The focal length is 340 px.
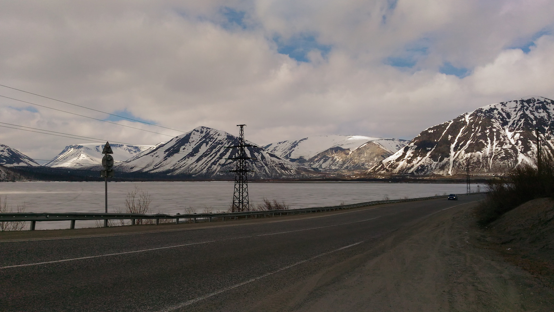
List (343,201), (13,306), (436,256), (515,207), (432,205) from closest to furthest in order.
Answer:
(13,306), (436,256), (515,207), (432,205), (343,201)

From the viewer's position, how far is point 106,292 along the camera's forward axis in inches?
251

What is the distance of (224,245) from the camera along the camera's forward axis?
39.4ft

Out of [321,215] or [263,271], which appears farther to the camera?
[321,215]

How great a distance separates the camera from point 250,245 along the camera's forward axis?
12.2m

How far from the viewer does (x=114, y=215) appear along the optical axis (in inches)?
702

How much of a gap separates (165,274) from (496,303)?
6.97 meters

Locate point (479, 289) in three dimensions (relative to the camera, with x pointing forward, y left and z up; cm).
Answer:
(757, -453, -297)

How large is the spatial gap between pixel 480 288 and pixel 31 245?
12.5m

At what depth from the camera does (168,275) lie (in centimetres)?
769

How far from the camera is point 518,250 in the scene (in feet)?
40.1

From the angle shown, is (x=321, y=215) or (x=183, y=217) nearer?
(x=183, y=217)

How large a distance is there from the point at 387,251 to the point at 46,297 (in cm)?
996

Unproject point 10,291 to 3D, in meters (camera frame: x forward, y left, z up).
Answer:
(6.15, 4.83, -2.45)

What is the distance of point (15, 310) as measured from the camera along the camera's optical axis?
5379 millimetres

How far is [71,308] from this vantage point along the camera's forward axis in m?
5.59

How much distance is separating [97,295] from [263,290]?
312cm

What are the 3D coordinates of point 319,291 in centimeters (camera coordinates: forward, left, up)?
(710, -89, -282)

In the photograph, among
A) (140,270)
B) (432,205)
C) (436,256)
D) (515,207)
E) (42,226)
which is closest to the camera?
(140,270)

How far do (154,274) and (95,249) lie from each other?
3632mm

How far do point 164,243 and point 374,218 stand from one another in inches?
721

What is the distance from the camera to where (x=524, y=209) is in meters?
16.5

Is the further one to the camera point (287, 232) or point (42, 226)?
point (42, 226)
